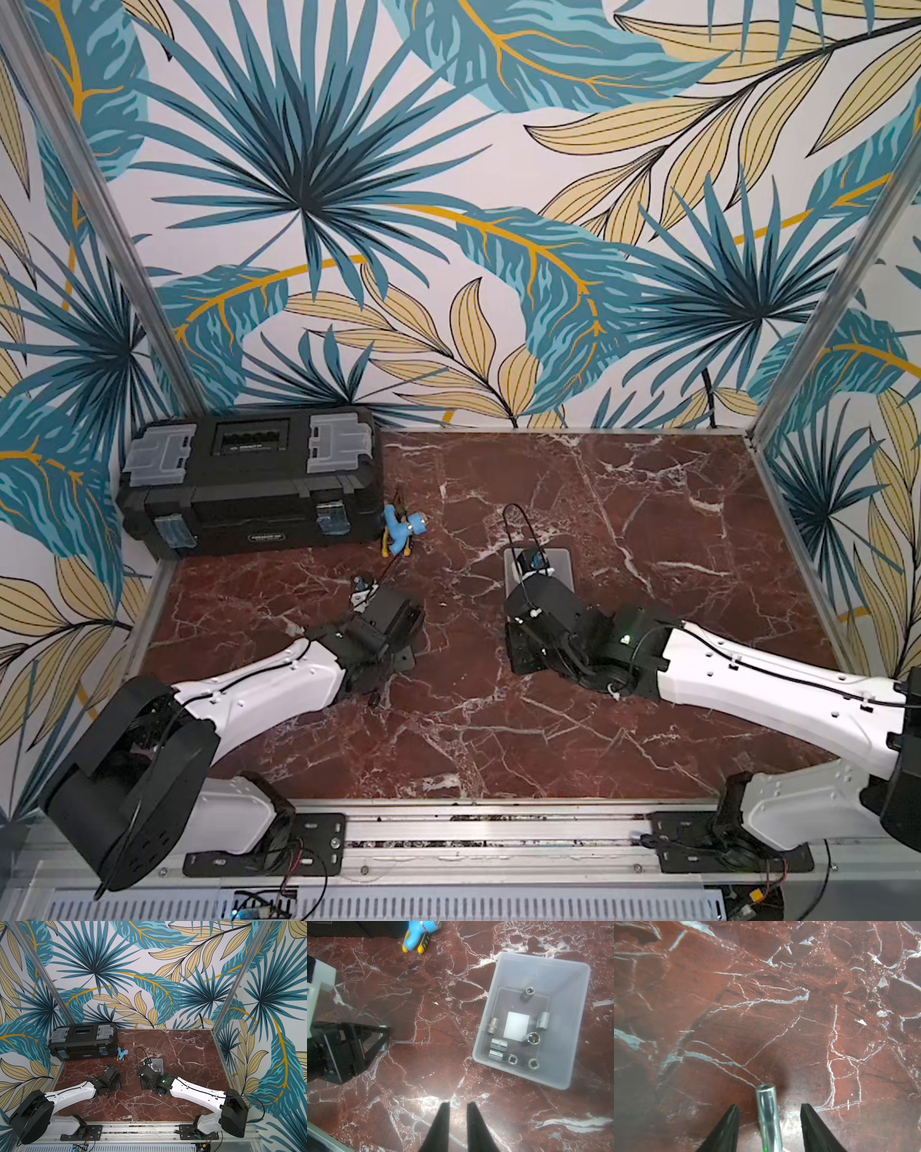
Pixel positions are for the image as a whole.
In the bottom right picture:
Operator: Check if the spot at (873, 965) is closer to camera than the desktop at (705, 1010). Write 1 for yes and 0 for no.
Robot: 0
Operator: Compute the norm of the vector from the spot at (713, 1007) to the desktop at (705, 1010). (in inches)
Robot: 0.3 in
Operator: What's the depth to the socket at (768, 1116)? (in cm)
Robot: 10.0 cm
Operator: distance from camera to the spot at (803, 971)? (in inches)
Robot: 4.9 in
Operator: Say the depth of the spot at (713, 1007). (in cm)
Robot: 11.2 cm
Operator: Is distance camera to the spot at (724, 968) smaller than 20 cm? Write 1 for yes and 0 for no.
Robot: 1
